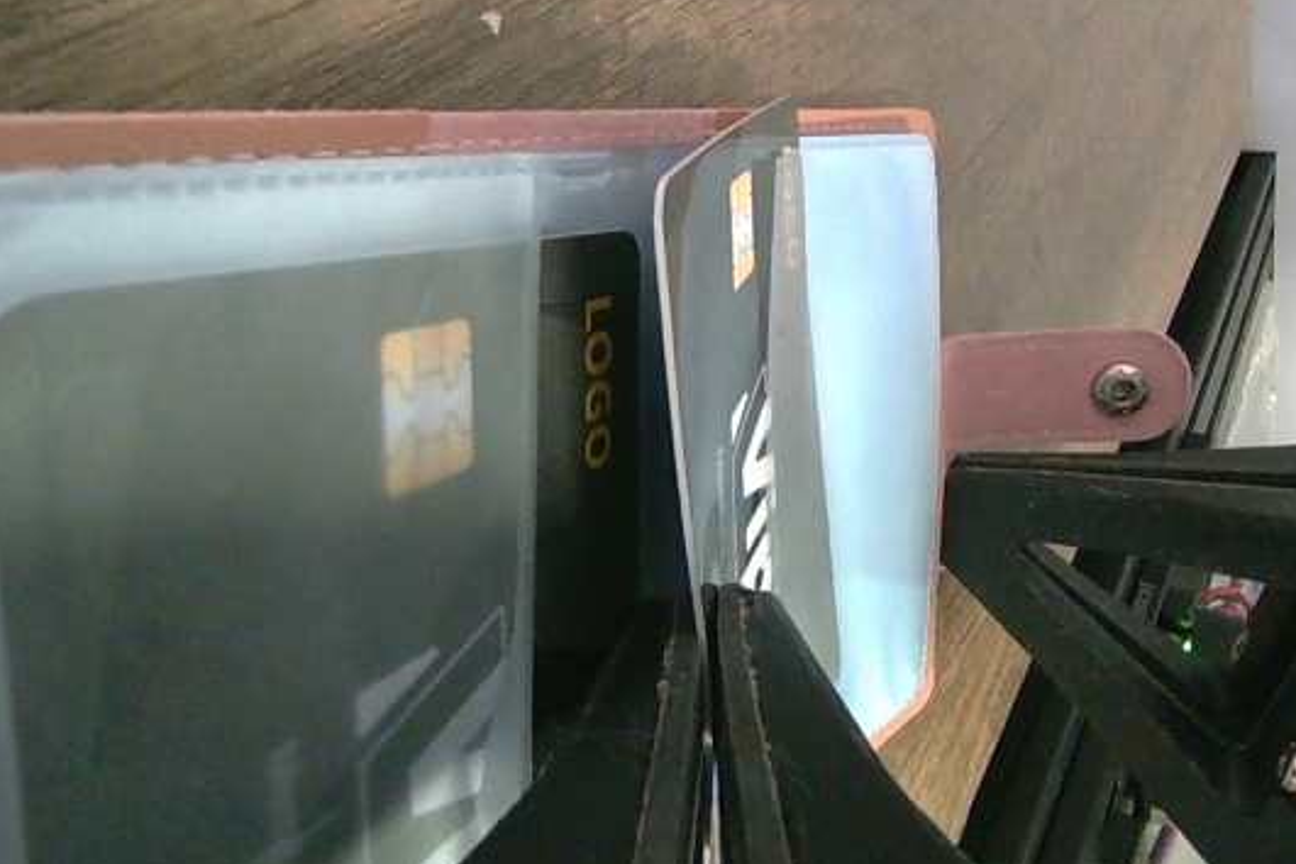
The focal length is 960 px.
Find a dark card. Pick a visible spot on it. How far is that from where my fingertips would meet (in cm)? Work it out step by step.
Where the fingertips would meet: pixel (709, 649), depth: about 9.5 cm
Dark card: pixel (262, 474), depth: about 6.0 cm
Forward = object depth - fingertip depth = 6.0 - 9.5 = -3.5 cm
Right of the fingertips: about -2.9 cm
Down from the fingertips: about -2.4 cm
Straight-line distance = sqrt(forward^2 + right^2 + down^2) = sqrt((-3.5)^2 + (-2.9)^2 + (-2.4)^2) = 5.1 cm
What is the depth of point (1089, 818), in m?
0.264
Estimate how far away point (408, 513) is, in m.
0.068
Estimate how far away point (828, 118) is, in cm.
13.3
